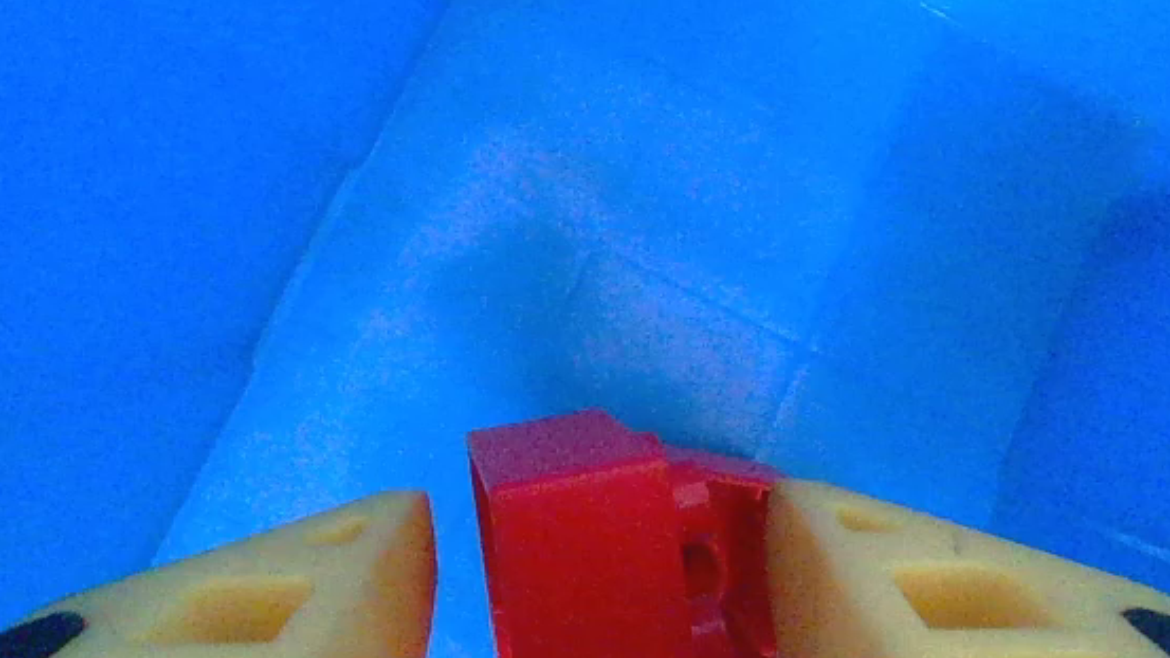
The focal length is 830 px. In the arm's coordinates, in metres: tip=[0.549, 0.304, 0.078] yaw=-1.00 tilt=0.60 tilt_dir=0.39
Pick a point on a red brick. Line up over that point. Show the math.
Red brick: at (591, 614)
Where the gripper would land: (602, 525)
Error right in the picture ~ -0.002 m
Error up in the picture ~ -0.007 m
Picture right, in the arm's axes = (cos(yaw), sin(yaw)) = (cos(-1.00), sin(-1.00)) = (0.540, -0.841)
Picture up, in the arm's axes = (-sin(yaw), cos(yaw)) = (0.841, 0.540)
Move = error right * picture right + error up * picture up = -0.002 * (0.540, -0.841) + (-0.007) * (0.841, 0.540) = (-0.007, -0.002) m
Target = tip + move = (0.549, 0.304) + (-0.007, -0.002) = (0.542, 0.302) m
Distance to move = sqrt((-0.007)**2 + (-0.002)**2) = 0.007 m
Lined up to begin with (within 0.02 m)? 0.007 < 0.02, so yes
